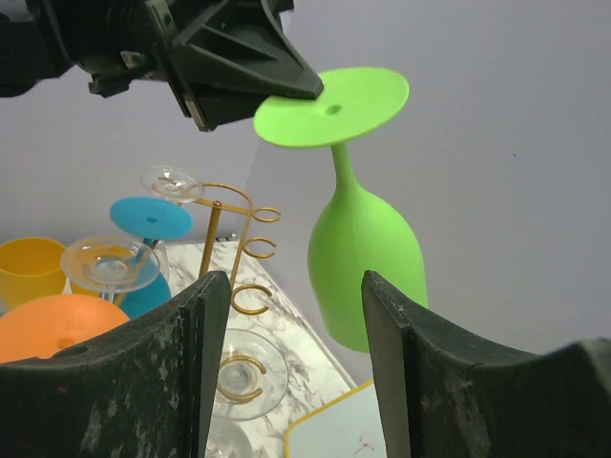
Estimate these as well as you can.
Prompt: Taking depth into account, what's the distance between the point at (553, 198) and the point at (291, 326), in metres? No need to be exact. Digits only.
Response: 0.54

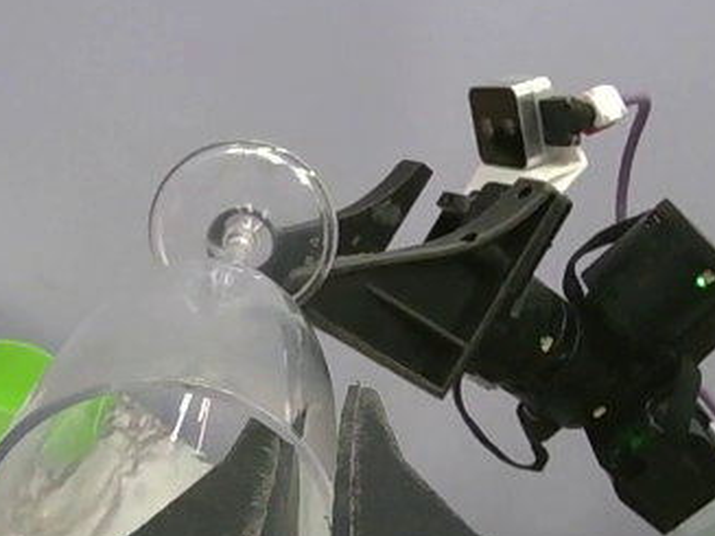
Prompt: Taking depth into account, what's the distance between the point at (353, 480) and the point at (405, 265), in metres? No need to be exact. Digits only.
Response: 0.24

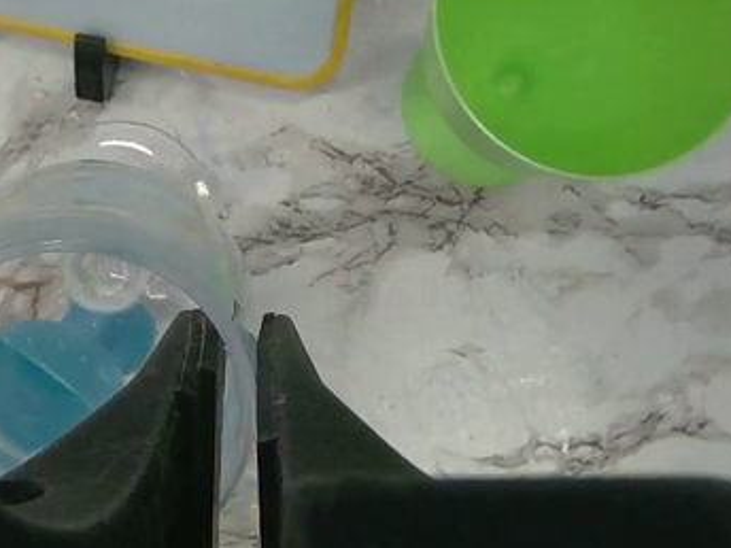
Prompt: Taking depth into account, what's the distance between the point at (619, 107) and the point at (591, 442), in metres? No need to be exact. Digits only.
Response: 0.17

